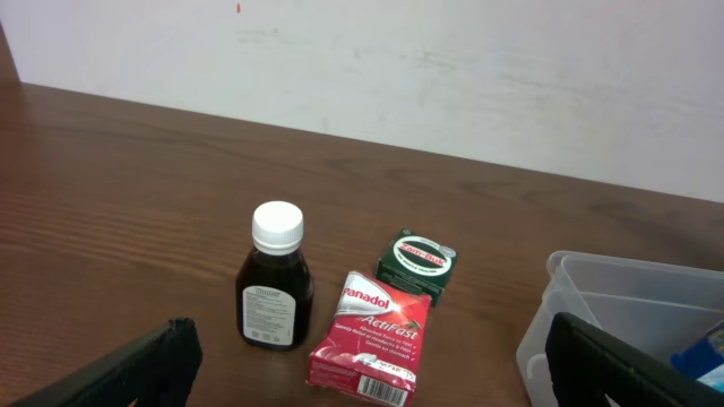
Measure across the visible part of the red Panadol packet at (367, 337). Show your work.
True span ≈ 6.3 cm
Edge pixels: (330, 327), (421, 352)
Span in pixels = √((421 - 330)² + (352 - 327)²) = 94 px
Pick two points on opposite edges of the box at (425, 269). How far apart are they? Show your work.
True span ≈ 6.0 cm
Edge pixels: (387, 251), (448, 280)
Span in pixels = √((448 - 387)² + (280 - 251)²) = 68 px
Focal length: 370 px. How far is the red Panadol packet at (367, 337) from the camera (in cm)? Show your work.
Depth = focal length · true span / span in pixels = 370 · 6.3 / 94 = 24.8 cm
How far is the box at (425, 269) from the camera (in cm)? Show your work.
Depth = focal length · true span / span in pixels = 370 · 6.0 / 68 = 32.6 cm
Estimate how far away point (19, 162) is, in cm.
41.0
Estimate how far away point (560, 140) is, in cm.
59.5
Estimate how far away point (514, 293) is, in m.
0.363
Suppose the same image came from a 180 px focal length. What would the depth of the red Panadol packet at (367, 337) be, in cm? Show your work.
Depth = focal length · true span / span in pixels = 180 · 6.3 / 94 = 12.1 cm
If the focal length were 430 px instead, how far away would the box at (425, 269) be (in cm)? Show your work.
Depth = focal length · true span / span in pixels = 430 · 6.0 / 68 = 37.9 cm
